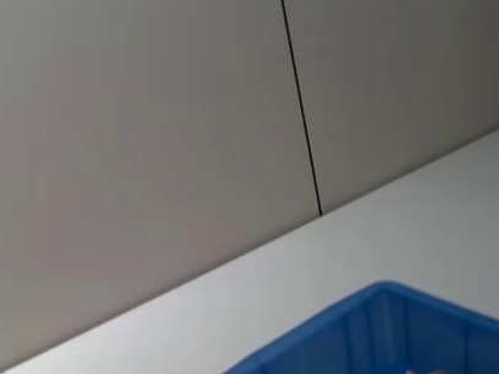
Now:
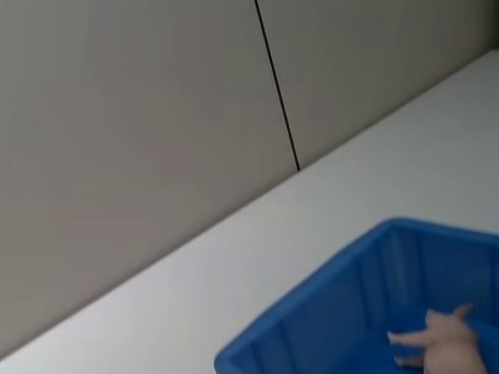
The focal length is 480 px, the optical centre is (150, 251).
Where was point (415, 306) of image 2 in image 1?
[400, 365]
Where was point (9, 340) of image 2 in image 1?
[28, 346]
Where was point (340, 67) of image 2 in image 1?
[370, 121]
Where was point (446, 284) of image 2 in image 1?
[426, 349]
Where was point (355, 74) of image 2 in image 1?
[385, 128]
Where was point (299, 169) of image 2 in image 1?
[321, 214]
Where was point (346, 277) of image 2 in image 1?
[331, 332]
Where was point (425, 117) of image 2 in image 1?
[451, 176]
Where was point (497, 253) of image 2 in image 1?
[470, 328]
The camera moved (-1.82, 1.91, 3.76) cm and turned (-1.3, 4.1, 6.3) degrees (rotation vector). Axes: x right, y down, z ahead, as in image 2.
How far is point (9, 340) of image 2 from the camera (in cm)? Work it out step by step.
In image 1: (28, 346)
Lens distortion: small
Corrected for the turn = (28, 346) rotated by (1.3, -4.1, -6.3) degrees = (2, 351)
Parallax in y = 351 - 340 = 11 px
Pixels from centre = 351 - 251 = 100 px
Depth = (focal length × move down - pixels from centre × move ahead) / parallax = (480 × 1.91 - 100 × 3.76) / 11 = (916.8 - 376) / 11 = 540.8 / 11 = 49.2 cm
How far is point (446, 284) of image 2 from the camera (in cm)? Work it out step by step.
In image 1: (426, 349)
Lens distortion: small
Corrected for the turn = (426, 349) rotated by (1.3, -4.1, -6.3) degrees = (389, 307)
Parallax in x = 389 - 446 = -57 px
Pixels from centre = 389 - 150 = 239 px
Depth = (focal length × move right - pixels from centre × move ahead) / parallax = (480 × (-1.82) - 239 × 3.76) / (-57) = (-873.6 - 898.64) / (-57) = -1772.24 / (-57) = 31.1 cm
